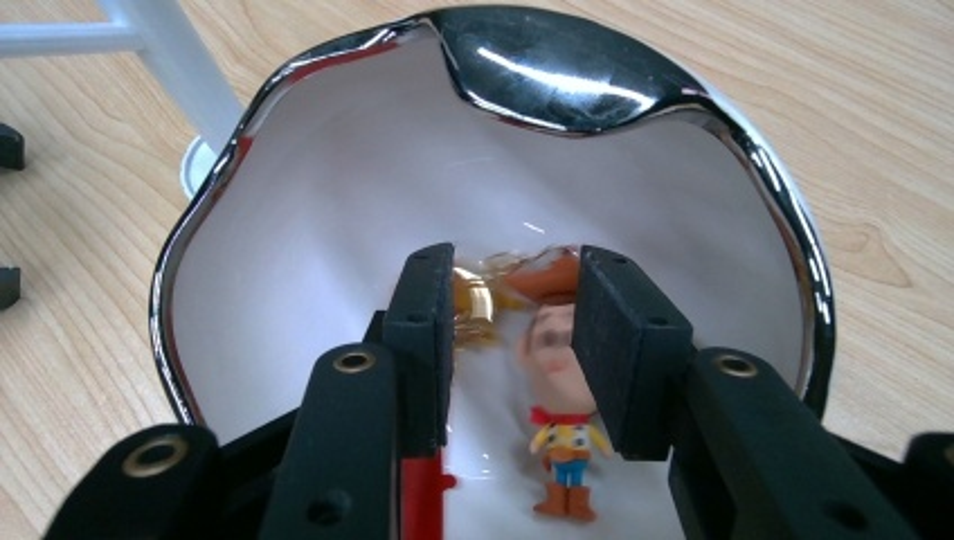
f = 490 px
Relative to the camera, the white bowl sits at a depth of 12.2 centimeters.
